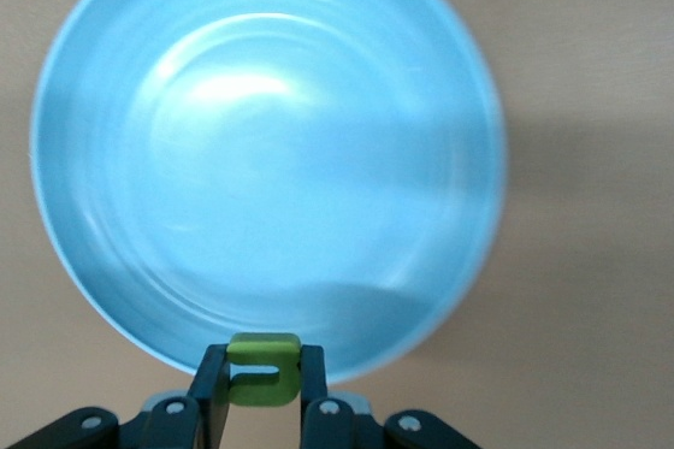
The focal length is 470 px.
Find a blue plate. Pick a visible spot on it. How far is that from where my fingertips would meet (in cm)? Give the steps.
Where the fingertips would meet: at (263, 389), depth ≈ 16.4 cm
Blue plate: at (268, 145), depth ≈ 21.0 cm
Forward = object depth - fingertip depth = 21.0 - 16.4 = 4.6 cm
Right of the fingertips ≈ 0.0 cm
Down from the fingertips ≈ -9.3 cm
Straight-line distance = √(forward² + right² + down²) = √(4.6² + 0.0² + (-9.3)²) = 10.4 cm
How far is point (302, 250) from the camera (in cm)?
22.2
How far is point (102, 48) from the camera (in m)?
0.199
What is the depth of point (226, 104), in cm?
20.9
